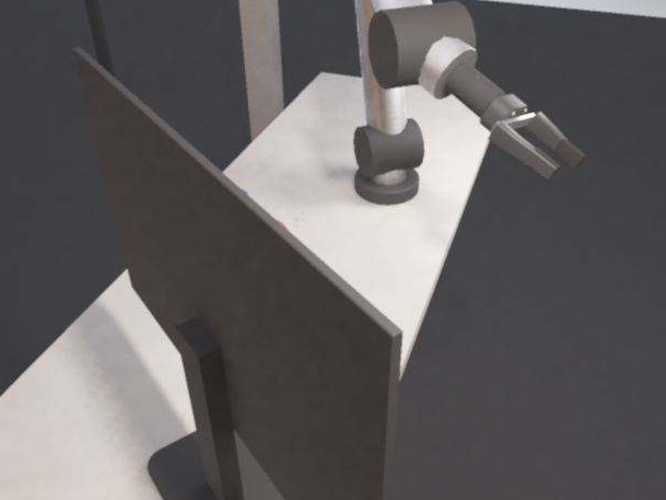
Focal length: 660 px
Give me the depth of the spot at 476,118.
(a) 170 centimeters
(b) 335 centimeters
a

Work out how far the spot at 191,462 is from the camera's viewpoint.
(a) 43 centimeters
(b) 22 centimeters
(c) 87 centimeters
c

Quick one: depth of the spot at 385,162?
(a) 132 centimeters
(b) 62 centimeters
a

Find the distance between the spot at 374,100 and the camera.
(a) 130 centimeters
(b) 204 centimeters
(c) 319 centimeters
a

Given the spot at 339,142 and the spot at 300,218, return the one farther from the camera.
(a) the spot at 300,218
(b) the spot at 339,142
b

